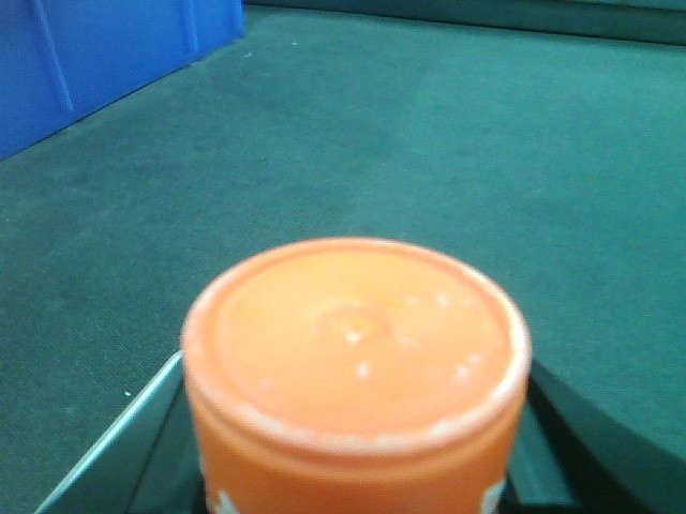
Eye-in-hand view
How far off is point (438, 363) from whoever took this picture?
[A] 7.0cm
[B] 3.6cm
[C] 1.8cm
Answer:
A
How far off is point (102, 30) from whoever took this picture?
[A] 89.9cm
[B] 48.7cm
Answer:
B
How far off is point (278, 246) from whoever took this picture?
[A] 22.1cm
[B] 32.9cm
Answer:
B
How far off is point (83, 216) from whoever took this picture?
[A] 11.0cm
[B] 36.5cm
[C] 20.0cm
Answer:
B
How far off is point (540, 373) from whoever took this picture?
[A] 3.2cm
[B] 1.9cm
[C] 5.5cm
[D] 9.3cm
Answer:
D
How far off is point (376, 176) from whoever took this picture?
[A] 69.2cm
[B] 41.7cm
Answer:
B
